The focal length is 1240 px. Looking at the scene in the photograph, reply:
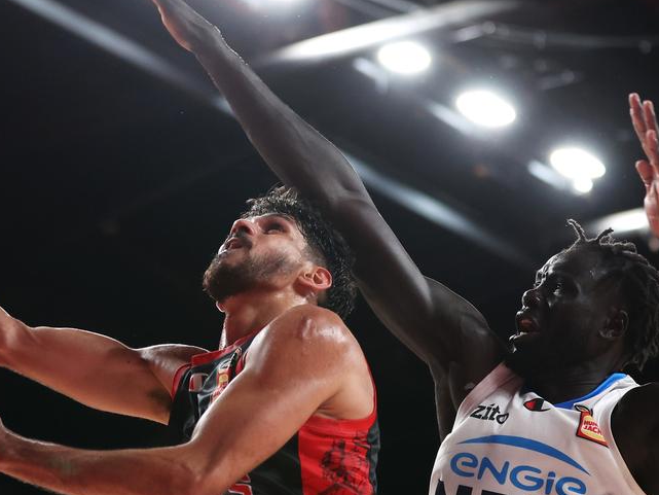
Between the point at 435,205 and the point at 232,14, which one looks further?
the point at 435,205

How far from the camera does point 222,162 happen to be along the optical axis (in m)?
9.40

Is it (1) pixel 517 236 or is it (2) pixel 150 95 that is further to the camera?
(1) pixel 517 236

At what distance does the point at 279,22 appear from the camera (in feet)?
25.5

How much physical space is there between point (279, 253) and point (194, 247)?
747 cm

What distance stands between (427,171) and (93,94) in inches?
104

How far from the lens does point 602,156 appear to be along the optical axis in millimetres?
8916

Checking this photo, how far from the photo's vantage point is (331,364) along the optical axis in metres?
2.80

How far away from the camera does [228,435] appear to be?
2522mm

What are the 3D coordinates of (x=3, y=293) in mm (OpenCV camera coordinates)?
(-2815, 397, 10604)

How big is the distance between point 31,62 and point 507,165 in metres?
3.49

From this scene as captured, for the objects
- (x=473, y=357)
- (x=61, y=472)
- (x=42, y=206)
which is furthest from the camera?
(x=42, y=206)

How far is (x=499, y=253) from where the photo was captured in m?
10.3

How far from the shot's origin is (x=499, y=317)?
12.0 metres

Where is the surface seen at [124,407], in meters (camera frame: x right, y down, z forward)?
(-0.61, 0.47, 3.64)

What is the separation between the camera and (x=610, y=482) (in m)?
3.00

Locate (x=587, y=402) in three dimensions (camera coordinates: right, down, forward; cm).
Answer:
(65, 39, 316)

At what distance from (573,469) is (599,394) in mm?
251

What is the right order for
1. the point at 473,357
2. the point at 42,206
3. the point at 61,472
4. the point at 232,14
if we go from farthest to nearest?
the point at 42,206 > the point at 232,14 > the point at 473,357 > the point at 61,472

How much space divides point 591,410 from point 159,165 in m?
6.75

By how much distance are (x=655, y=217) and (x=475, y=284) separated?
8460mm

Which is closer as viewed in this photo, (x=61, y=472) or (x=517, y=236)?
(x=61, y=472)

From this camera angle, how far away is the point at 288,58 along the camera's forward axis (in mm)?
7869
